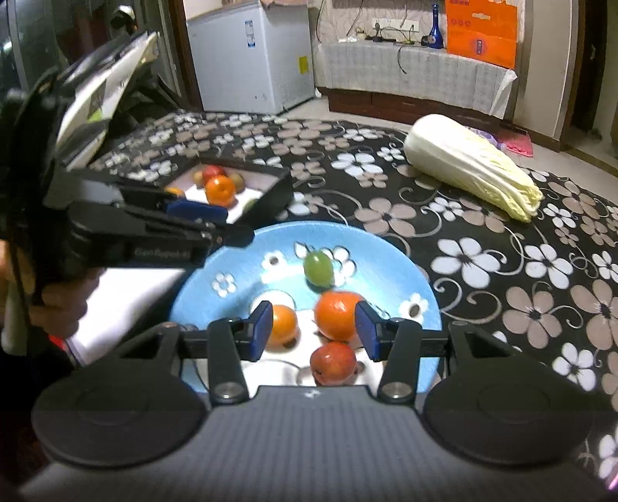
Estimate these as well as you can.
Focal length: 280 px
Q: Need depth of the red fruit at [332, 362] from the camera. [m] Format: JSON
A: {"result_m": 0.152}
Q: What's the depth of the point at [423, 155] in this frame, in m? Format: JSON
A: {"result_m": 0.344}
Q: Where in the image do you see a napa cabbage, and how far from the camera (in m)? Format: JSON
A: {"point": [470, 166], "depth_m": 0.305}
